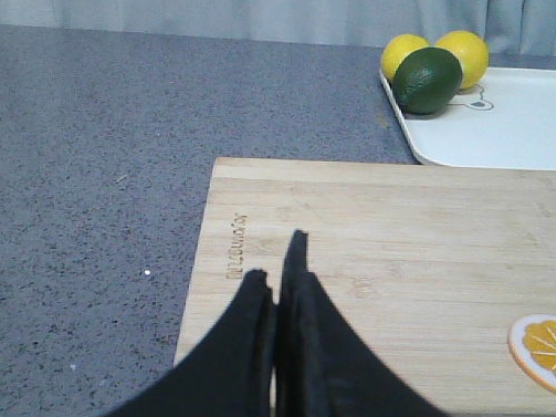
The spot at (290,126) appears at a camera distance of five hundred fifty-three millimetres.
Relative to the camera, the spot at (46,19) sits at a depth of seven hundred seventy-five millimetres.
The camera's distance to the spot at (416,155) comes out to four hundred ninety-four millimetres.
The spot at (197,311) has a depth from the camera of three hundred nine millimetres.
The distance from the camera to the spot at (121,132) is five hundred twenty-six millimetres.
The 3D distance between the spot at (67,211) and the spot at (81,32) comes to four hundred fifty-six millimetres.
In camera coordinates, the spot at (67,211) has a depth of four hundred twelve millimetres.
